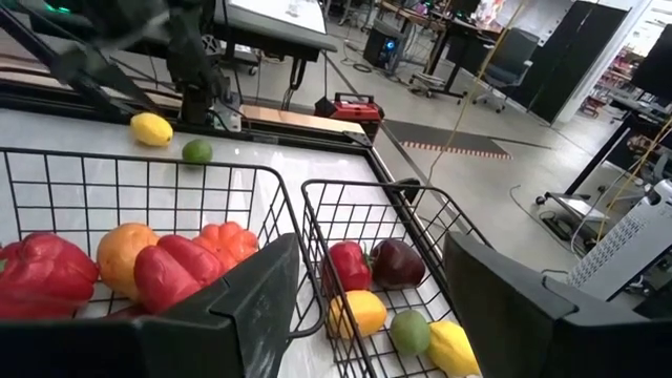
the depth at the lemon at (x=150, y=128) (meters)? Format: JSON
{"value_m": 0.57}
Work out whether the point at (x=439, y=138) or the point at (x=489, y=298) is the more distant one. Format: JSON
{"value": "point at (x=439, y=138)"}
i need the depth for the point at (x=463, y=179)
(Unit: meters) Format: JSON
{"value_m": 3.16}
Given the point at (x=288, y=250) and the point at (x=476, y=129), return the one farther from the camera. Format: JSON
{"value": "point at (x=476, y=129)"}
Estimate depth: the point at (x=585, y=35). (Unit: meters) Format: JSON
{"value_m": 4.77}
